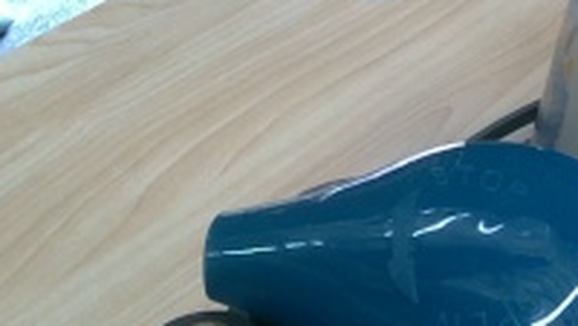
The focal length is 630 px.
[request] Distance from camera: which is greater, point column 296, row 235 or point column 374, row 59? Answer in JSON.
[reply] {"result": "point column 374, row 59"}
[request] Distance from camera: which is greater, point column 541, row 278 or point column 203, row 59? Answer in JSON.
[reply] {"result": "point column 203, row 59"}
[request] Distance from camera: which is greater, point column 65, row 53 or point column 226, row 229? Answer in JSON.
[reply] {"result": "point column 65, row 53"}
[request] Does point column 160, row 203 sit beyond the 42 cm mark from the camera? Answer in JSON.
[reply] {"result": false}
